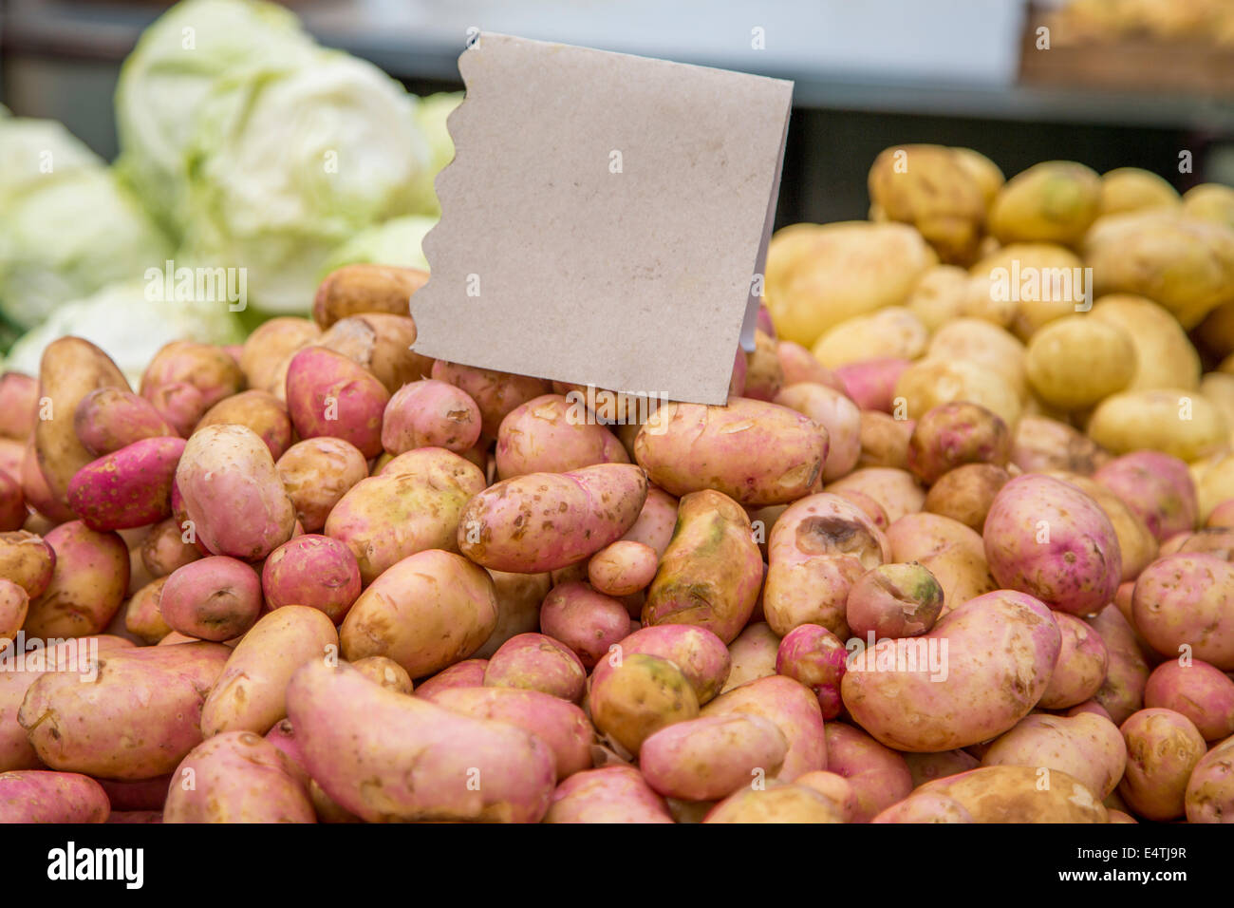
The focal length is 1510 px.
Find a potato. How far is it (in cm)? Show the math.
Pixel: (957, 681)
Edges: (852, 718), (1057, 632)
Apparent size = √((1057 − 852)² + (718 − 632)²) = 222 px
Real size ≈ 7.6 cm
Distance from the camera = focal length × real size / apparent size = 1510 × 7.6 / 222 = 51.7 cm
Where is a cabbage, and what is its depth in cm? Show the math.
Pixel: (297, 172)
Edges: (189, 263), (394, 81)
Apparent size = √((394 − 189)² + (263 − 81)²) = 274 px
Real size ≈ 18.0 cm
Distance from the camera = focal length × real size / apparent size = 1510 × 18.0 / 274 = 99.2 cm
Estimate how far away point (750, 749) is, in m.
0.48
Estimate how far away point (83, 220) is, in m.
1.07
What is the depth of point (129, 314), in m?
0.93
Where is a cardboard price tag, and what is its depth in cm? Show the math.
Pixel: (604, 218)
Edges: (419, 352), (789, 82)
Apparent size = √((789 − 419)² + (352 − 82)²) = 458 px
Real size ≈ 18.2 cm
Distance from the camera = focal length × real size / apparent size = 1510 × 18.2 / 458 = 60.0 cm
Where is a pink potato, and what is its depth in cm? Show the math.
Pixel: (415, 754)
Edges: (289, 714), (551, 796)
Apparent size = √((551 − 289)² + (796 − 714)²) = 275 px
Real size ≈ 8.4 cm
Distance from the camera = focal length × real size / apparent size = 1510 × 8.4 / 275 = 46.1 cm
